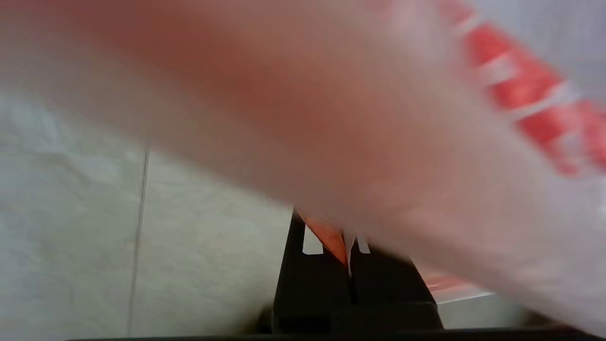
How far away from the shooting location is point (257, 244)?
1.490 feet

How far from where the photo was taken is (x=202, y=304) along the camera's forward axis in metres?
0.47

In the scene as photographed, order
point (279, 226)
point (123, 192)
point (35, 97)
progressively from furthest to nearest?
1. point (279, 226)
2. point (123, 192)
3. point (35, 97)

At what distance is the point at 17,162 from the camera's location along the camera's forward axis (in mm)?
306

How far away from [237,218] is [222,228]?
25mm

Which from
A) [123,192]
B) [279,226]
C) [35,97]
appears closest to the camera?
[35,97]

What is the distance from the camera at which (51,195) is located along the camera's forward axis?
1.082ft

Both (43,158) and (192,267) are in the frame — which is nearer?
(43,158)

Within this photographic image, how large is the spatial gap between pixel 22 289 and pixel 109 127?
0.23 m

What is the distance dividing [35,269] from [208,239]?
0.19 metres

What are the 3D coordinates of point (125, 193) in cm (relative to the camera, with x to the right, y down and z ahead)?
(-20.3, 2.1, 35.6)

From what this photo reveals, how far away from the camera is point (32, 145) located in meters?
0.30

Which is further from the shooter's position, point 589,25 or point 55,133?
point 589,25

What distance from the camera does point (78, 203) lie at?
34.3 cm

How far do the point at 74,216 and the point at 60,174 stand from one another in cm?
5.2

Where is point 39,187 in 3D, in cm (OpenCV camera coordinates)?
(-27.5, 1.3, 32.3)

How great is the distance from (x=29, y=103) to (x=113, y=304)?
274 mm

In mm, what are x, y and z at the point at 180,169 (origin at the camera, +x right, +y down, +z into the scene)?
(-144, -6, 365)

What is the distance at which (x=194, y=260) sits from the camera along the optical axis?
0.43m

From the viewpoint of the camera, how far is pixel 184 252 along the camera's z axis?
0.42 meters

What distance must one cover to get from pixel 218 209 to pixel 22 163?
0.20m

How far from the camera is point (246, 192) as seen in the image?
1.334ft
